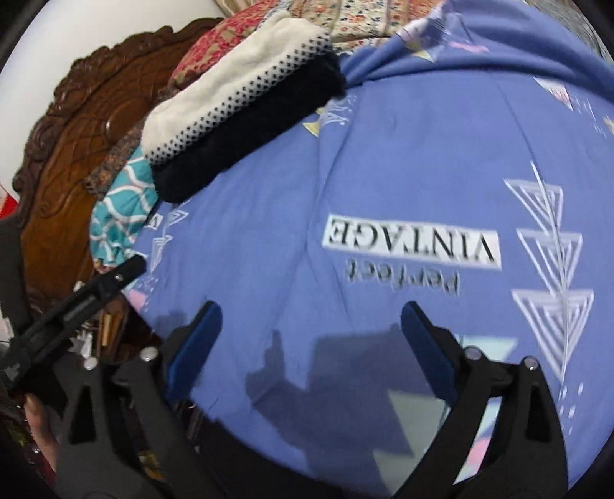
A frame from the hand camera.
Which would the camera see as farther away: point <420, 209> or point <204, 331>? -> point <420, 209>
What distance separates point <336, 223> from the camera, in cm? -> 24.8
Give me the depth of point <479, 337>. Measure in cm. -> 14.0
